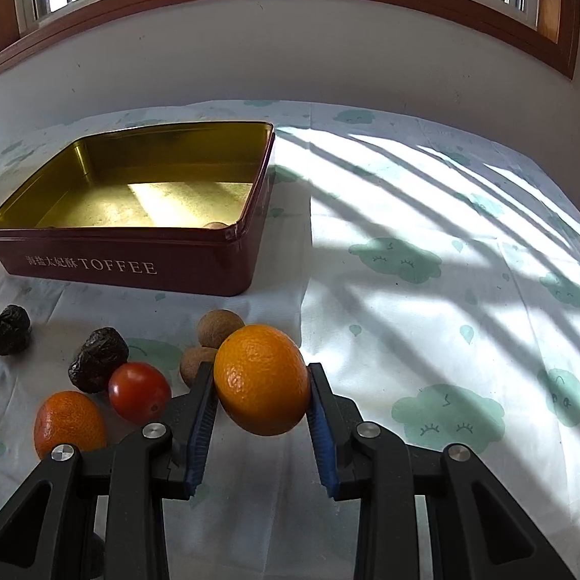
1. Were the wrist camera rolled upside down about its lens axis, would the orange at [260, 372] show up to the left or right of the red tomato at [139, 392]?
Left
2. Should a centred tool travel towards or away from the right side of the frame to grab the red tomato at [139, 392]?
Away from
